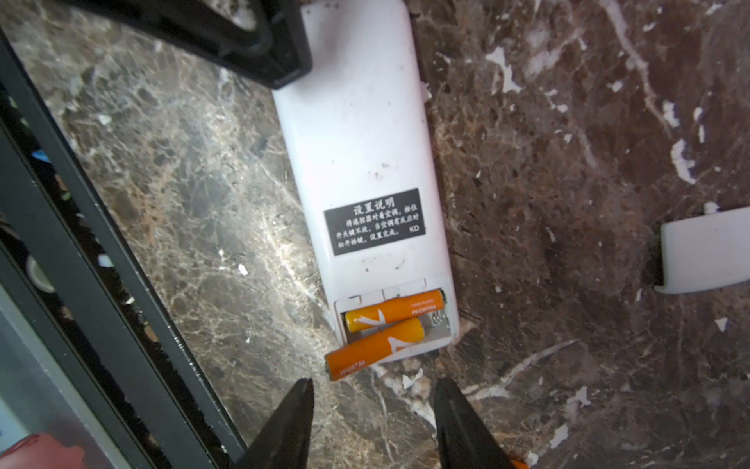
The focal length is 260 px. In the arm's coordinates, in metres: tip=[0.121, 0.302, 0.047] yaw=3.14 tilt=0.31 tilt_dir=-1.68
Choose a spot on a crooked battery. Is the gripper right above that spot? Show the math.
Crooked battery: pixel (373, 349)
Where the gripper would land: (367, 372)
Offset right in the image ~ 0.002 m
Offset up in the image ~ 0.009 m
Image right, in the arm's axes = (cos(yaw), sin(yaw)) = (cos(3.14), sin(3.14)) = (-1.000, 0.002)
Image up, in the arm's axes = (-sin(yaw), cos(yaw)) = (-0.002, -1.000)
Move = offset right * image right + offset up * image up = 0.002 * (-1.000, 0.002) + 0.009 * (-0.002, -1.000) = (-0.002, -0.009) m
New position = tip + move = (0.121, 0.302) + (-0.002, -0.009) = (0.119, 0.293) m
Distance to move = sqrt((-0.002)**2 + (-0.009)**2) = 0.009 m
Lined up (within 0.02 m)? 0.009 < 0.02, so yes
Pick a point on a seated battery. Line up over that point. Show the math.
Seated battery: pixel (393, 311)
Where the gripper would land: (367, 372)
Offset right in the image ~ 0.011 m
Offset up in the image ~ 0.022 m
Image right, in the arm's axes = (cos(yaw), sin(yaw)) = (cos(3.14), sin(3.14)) = (-1.000, 0.002)
Image up, in the arm's axes = (-sin(yaw), cos(yaw)) = (-0.002, -1.000)
Move = offset right * image right + offset up * image up = 0.011 * (-1.000, 0.002) + 0.022 * (-0.002, -1.000) = (-0.011, -0.022) m
New position = tip + move = (0.121, 0.302) + (-0.011, -0.022) = (0.110, 0.280) m
Distance to move = sqrt((-0.011)**2 + (-0.022)**2) = 0.025 m
Already lined up (within 0.02 m)? 0.025 >= 0.02, so no
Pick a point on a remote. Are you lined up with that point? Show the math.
Remote: pixel (365, 142)
Where the gripper would land: (367, 372)
Offset right in the image ~ 0.000 m
Offset up in the image ~ 0.084 m
Image right, in the arm's axes = (cos(yaw), sin(yaw)) = (cos(3.14), sin(3.14)) = (-1.000, 0.002)
Image up, in the arm's axes = (-sin(yaw), cos(yaw)) = (-0.002, -1.000)
Move = offset right * image right + offset up * image up = 0.000 * (-1.000, 0.002) + 0.084 * (-0.002, -1.000) = (0.000, -0.084) m
New position = tip + move = (0.121, 0.302) + (0.000, -0.084) = (0.121, 0.218) m
Distance to move = sqrt(0.000**2 + (-0.084)**2) = 0.084 m
Lined up (within 0.02 m)? 0.084 >= 0.02, so no
